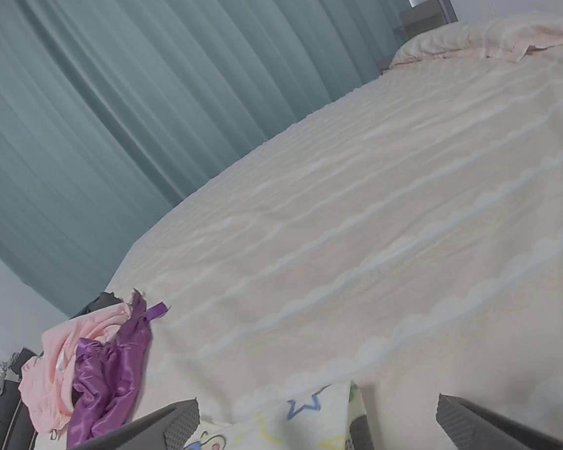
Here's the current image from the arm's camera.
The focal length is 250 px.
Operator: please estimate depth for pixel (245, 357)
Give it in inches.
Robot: 8.2 in.
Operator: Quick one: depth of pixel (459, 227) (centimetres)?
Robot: 18.0 cm.
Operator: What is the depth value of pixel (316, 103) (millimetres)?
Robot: 1368 mm.
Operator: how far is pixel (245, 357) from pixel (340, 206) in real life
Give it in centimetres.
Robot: 20.5 cm.
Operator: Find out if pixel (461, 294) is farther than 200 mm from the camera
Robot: No.
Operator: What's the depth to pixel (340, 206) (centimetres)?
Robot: 31.2 cm.
